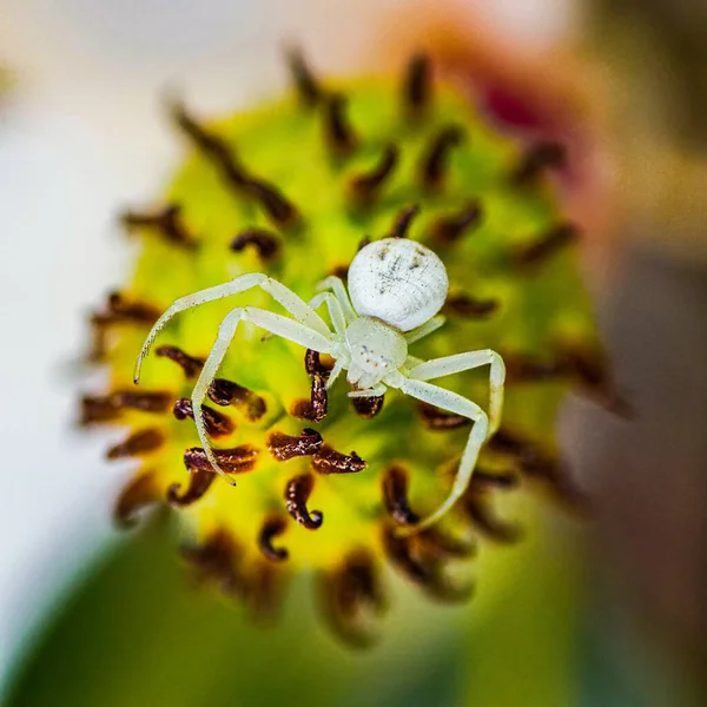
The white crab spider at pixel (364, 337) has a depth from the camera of 0.08 m.
